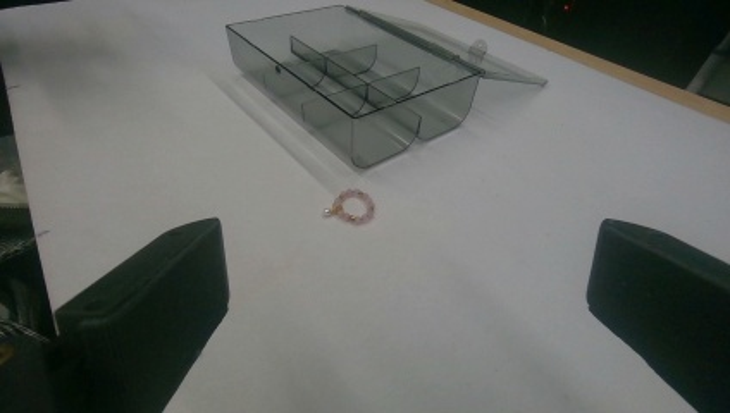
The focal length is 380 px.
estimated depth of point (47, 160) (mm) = 246
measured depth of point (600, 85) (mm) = 389
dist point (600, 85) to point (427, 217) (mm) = 292
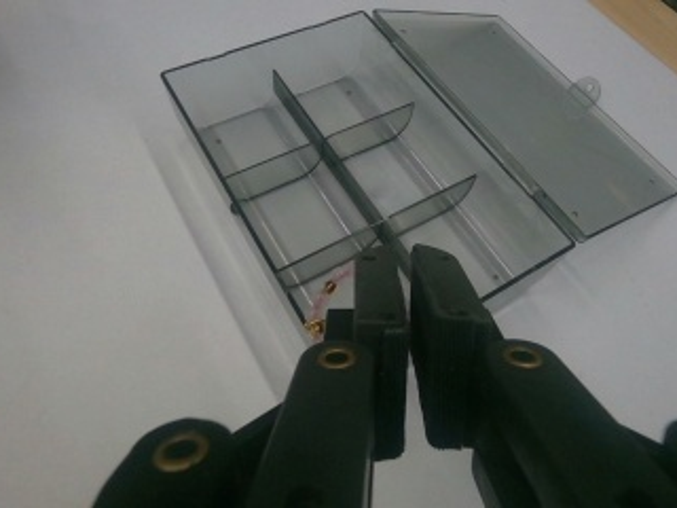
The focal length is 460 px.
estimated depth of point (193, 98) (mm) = 254
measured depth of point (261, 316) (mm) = 225
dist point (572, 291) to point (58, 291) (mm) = 260
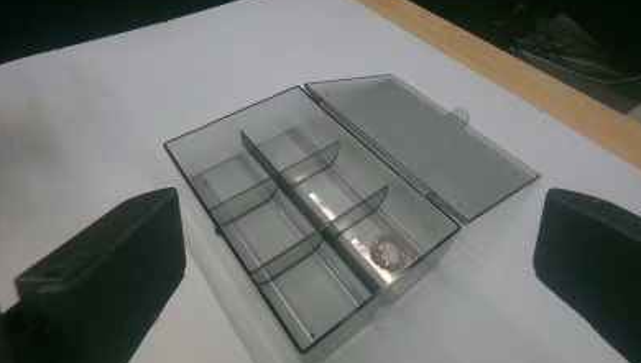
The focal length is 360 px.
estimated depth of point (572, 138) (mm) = 340
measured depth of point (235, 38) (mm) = 449
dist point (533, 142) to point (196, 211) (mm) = 310
